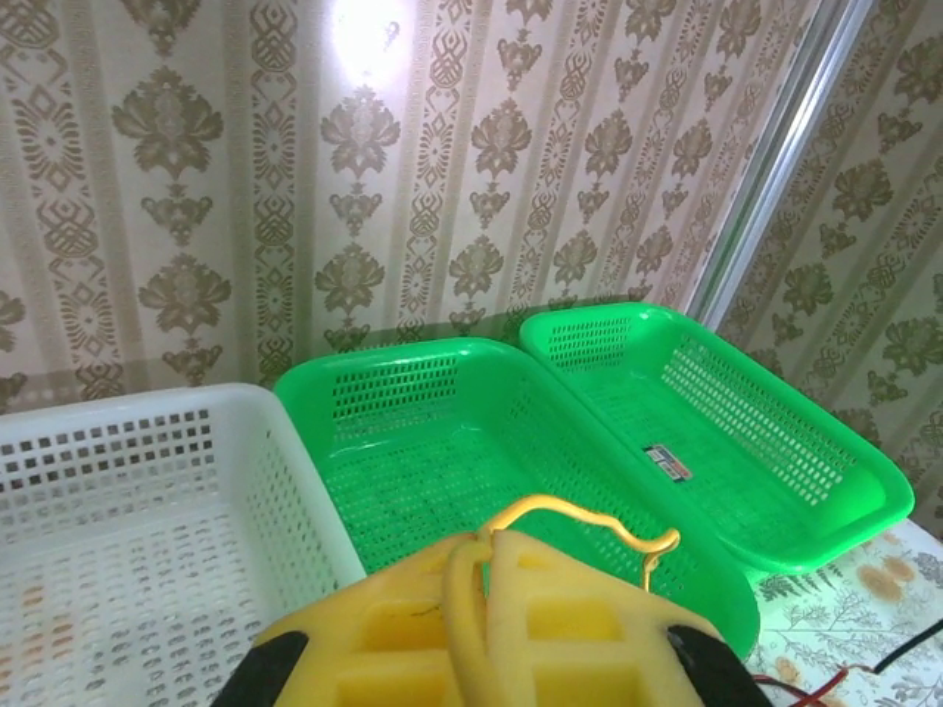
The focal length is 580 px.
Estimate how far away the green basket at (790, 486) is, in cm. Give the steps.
Real size ≈ 36.9 cm
Opposite edges: (583, 308), (852, 547)
Apparent size = √((852 − 583)² + (547 − 308)²) = 360 px
Depth = focal length × real size / apparent size = 580 × 36.9 / 360 = 59.5 cm
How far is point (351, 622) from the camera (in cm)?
6.7
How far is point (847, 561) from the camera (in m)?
0.572
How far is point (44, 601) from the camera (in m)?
0.391
